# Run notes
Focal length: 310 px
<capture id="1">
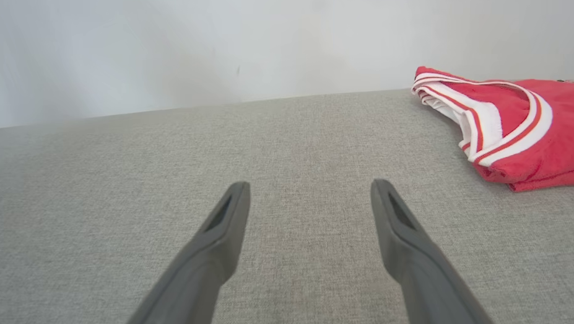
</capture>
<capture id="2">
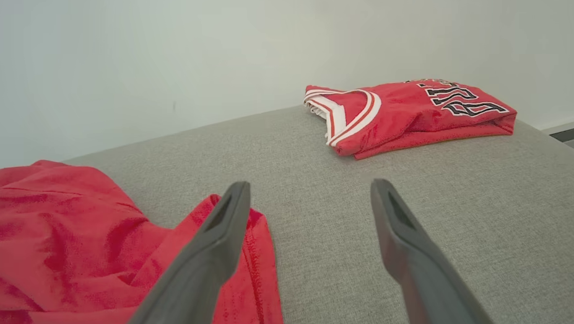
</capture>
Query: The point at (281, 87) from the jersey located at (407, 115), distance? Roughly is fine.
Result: 15 inches
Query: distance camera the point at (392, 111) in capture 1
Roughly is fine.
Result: 12 inches
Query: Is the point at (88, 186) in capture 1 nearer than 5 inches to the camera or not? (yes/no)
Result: no
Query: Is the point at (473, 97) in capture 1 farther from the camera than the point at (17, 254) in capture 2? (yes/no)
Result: yes
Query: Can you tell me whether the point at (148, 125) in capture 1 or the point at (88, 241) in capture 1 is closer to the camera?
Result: the point at (88, 241) in capture 1
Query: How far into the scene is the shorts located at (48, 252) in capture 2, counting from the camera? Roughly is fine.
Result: 8 inches
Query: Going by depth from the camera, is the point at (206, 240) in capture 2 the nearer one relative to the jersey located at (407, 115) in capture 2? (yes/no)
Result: yes
